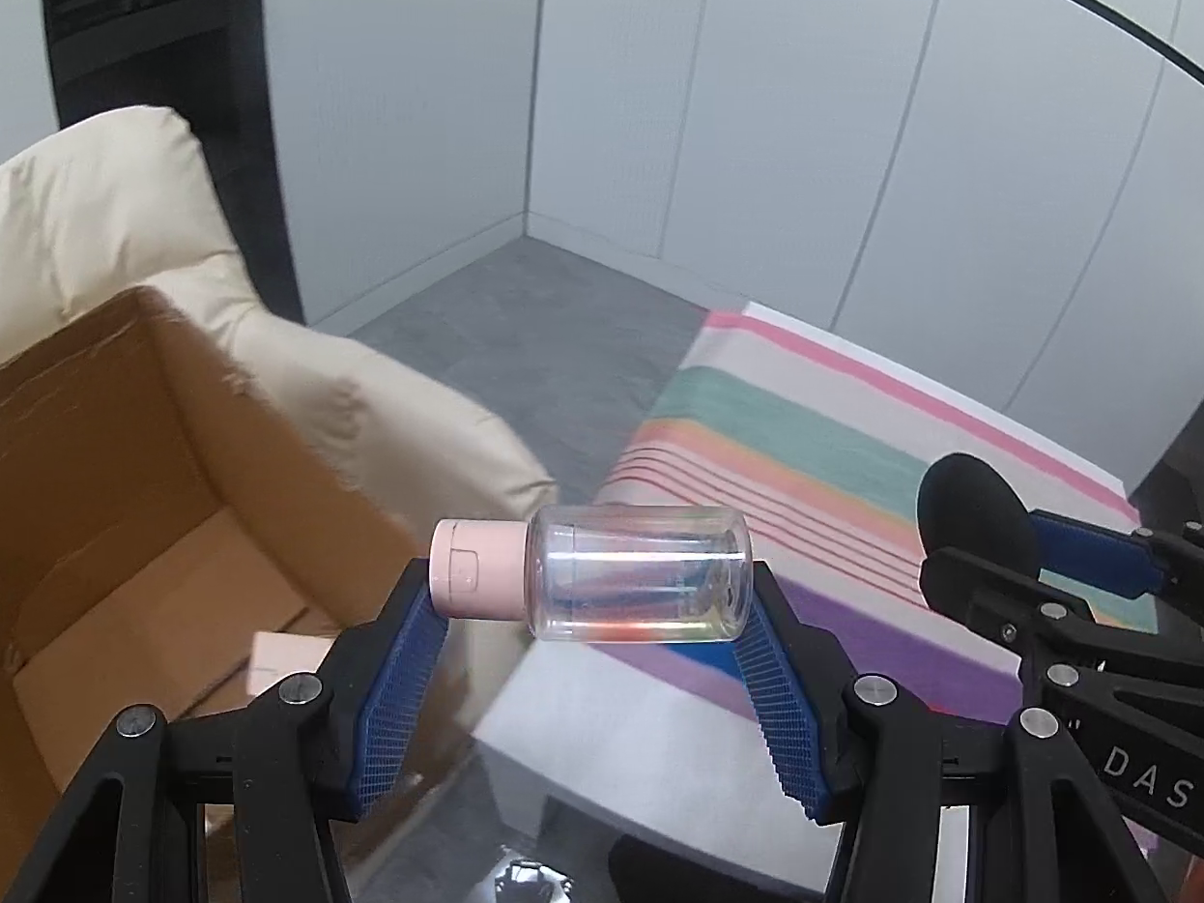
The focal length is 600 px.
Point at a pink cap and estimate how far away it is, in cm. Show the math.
Position in the image: (477, 568)
Edge pixels: (478, 521), (478, 619)
Size in the image = 619 - 521 = 98 px
Physical size ~ 1.9 cm
Depth = focal length * physical size / size in the image = 600 * 1.9 / 98 = 11.6 cm
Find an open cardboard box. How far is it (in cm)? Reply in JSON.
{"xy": [103, 466], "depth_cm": 31.9}
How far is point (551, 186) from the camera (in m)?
1.546
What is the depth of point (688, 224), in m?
1.380
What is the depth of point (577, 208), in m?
1.540
